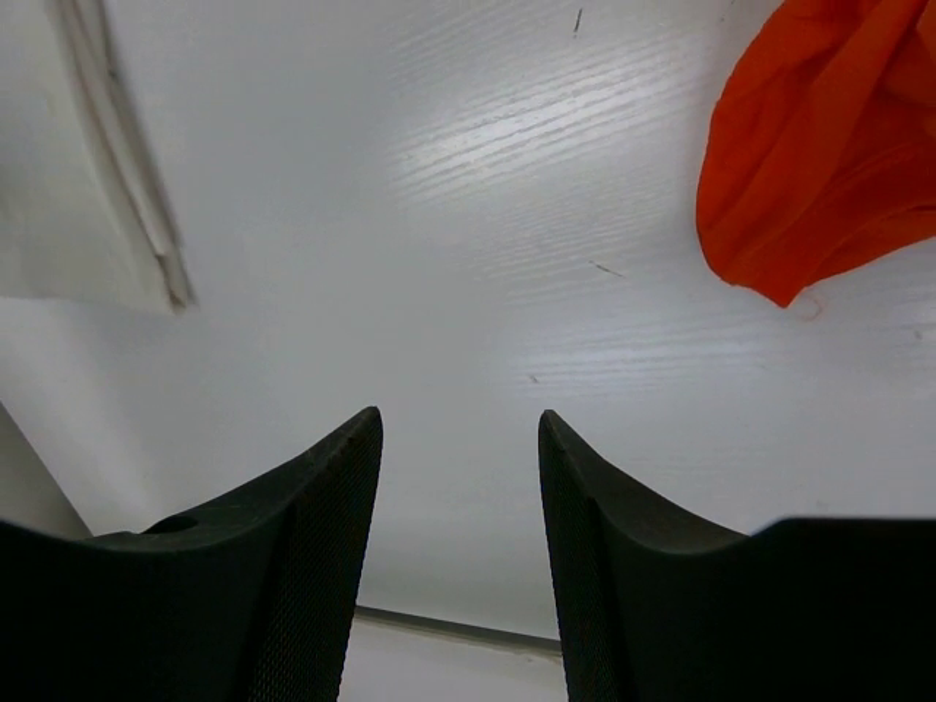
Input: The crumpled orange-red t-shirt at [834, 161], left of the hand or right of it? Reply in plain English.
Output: Measured against the claw, the crumpled orange-red t-shirt at [834, 161] lies right.
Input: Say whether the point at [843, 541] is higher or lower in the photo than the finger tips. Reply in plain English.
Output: In the photo, the point at [843, 541] appears lower than the finger tips.
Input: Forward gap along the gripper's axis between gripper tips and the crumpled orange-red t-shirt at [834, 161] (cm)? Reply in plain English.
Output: Looking down the gripper's axis, the fingertips are behind the crumpled orange-red t-shirt at [834, 161] by 7.1 cm.
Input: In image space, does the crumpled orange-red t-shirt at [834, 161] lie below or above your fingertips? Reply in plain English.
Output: In the frame, the crumpled orange-red t-shirt at [834, 161] is above the fingertips.
